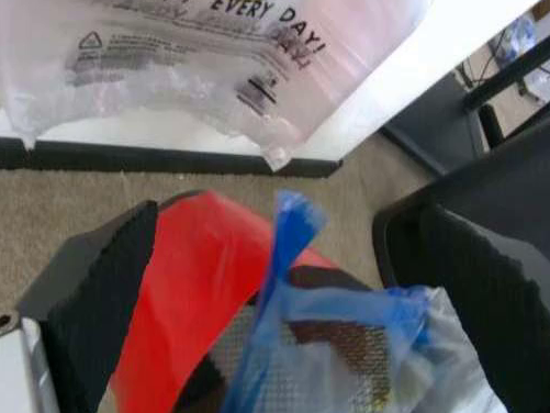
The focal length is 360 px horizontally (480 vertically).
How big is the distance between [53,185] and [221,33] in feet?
1.04

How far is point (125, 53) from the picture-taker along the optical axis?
1.018 feet

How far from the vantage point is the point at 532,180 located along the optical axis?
2.235 ft

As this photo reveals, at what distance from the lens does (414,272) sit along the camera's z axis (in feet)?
2.73

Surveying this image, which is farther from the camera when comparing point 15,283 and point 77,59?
point 15,283

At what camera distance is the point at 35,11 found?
22.8cm

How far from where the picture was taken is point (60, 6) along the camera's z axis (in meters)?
0.23

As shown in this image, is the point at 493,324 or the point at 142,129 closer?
the point at 493,324

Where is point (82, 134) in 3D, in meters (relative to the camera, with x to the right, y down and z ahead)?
(-0.253, -0.071, 0.456)

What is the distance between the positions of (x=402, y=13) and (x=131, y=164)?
40.3cm

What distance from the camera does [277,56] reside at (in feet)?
1.26

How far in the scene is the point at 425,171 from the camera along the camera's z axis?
123.0cm

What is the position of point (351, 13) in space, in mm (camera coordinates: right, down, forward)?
(72, -135, 338)

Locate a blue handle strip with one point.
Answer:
(277, 312)

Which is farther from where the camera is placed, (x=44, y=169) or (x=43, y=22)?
(x=44, y=169)

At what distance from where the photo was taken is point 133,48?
0.31 meters

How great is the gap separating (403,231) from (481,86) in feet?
3.19

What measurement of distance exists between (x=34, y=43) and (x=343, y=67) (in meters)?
0.28
